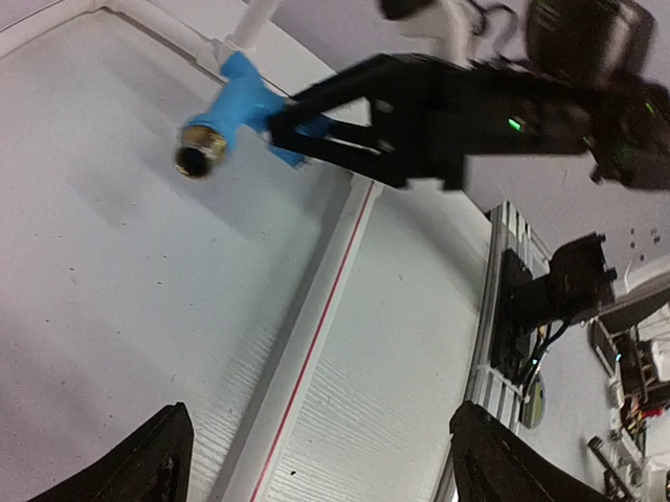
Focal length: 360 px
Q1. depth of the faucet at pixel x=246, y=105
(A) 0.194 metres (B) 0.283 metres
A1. (A) 0.194 metres

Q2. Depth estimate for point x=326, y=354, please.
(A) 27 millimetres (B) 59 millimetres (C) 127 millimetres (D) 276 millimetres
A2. (D) 276 millimetres

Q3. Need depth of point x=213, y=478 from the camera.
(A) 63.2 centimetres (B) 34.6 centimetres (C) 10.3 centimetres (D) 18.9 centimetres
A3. (D) 18.9 centimetres

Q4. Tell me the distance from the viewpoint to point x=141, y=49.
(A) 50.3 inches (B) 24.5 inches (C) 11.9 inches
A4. (C) 11.9 inches

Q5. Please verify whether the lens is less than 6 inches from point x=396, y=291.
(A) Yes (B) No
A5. (B) No

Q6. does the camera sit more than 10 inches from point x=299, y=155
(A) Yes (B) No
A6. (B) No

